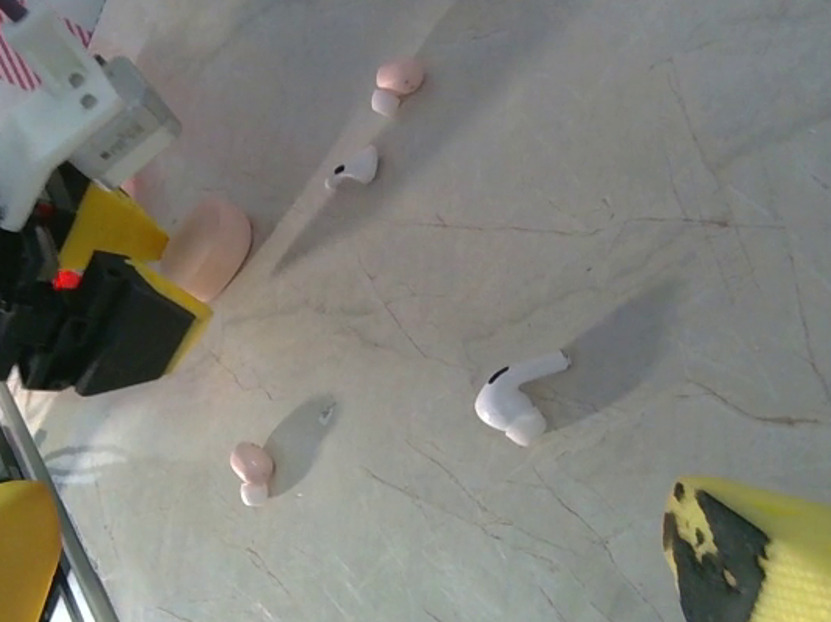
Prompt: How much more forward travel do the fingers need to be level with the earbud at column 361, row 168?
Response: 7.5 inches

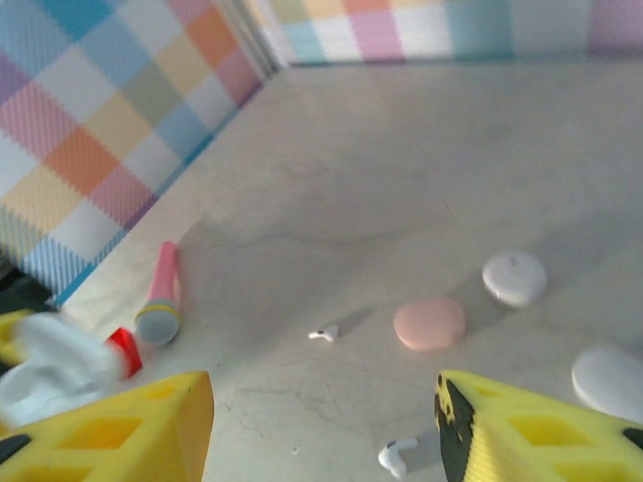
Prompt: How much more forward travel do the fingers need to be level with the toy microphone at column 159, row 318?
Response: 12.2 inches

